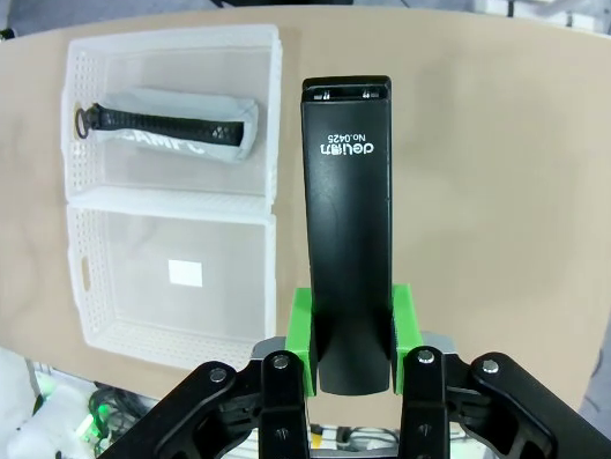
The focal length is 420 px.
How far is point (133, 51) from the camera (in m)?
0.497
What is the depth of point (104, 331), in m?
0.531
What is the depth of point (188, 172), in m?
0.525
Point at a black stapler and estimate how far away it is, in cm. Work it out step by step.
Position in the image: (345, 257)
Endpoints: (307, 236), (391, 235)
Size in pixels = √((391 − 307)² + (236 − 235)²) = 84 px
Physical size ≈ 2.4 cm
Depth = focal length × physical size ÷ size in pixels = 420 × 2.4 ÷ 84 = 12.0 cm
